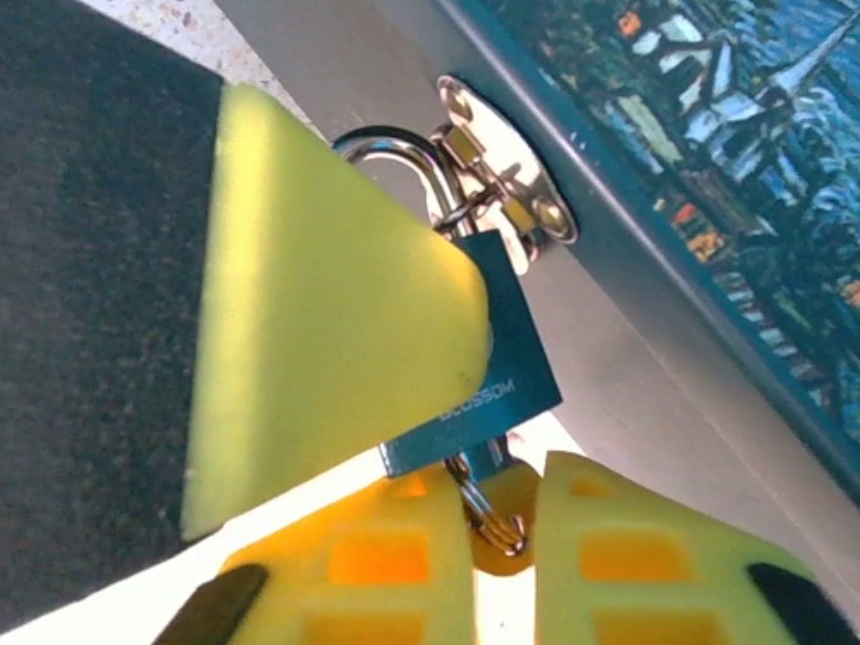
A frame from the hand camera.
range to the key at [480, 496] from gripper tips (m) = 0.016
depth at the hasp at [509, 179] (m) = 0.086
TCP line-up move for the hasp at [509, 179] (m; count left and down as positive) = [-0.001, -0.041]
